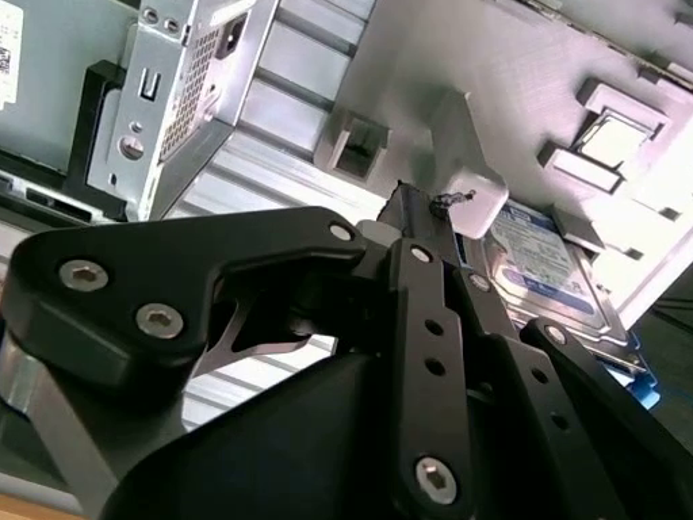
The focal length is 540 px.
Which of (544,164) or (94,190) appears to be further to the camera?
(544,164)

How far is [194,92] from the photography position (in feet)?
0.932

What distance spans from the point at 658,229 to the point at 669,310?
114.1 cm

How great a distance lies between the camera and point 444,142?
0.293 metres

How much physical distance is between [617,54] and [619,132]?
0.048m

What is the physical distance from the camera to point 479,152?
0.254 m

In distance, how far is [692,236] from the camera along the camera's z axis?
15.28 inches

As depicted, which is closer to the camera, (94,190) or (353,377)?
(353,377)

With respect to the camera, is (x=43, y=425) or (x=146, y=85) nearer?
(x=43, y=425)

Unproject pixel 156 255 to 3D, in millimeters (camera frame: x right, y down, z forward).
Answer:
(-30, -1, 86)

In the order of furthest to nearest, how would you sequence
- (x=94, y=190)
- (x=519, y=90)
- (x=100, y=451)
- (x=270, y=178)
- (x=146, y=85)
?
1. (x=270, y=178)
2. (x=519, y=90)
3. (x=94, y=190)
4. (x=146, y=85)
5. (x=100, y=451)

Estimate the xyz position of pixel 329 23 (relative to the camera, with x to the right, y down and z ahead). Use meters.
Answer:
(-0.010, -0.148, 0.333)

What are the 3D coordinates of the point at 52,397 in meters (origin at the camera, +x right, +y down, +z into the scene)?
(-0.040, 0.019, 0.074)

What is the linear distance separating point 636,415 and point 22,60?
230 mm

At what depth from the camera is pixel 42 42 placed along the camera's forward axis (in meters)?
0.199

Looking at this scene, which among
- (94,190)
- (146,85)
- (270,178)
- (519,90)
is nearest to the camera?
(146,85)

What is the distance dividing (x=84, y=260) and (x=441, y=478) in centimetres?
5.8

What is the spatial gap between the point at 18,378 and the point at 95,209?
160mm

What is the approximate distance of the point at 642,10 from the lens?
0.999ft

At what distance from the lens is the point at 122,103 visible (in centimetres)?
19.4

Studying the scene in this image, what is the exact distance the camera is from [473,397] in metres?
0.093

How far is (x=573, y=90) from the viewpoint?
33.4 cm

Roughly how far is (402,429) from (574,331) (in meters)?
0.222
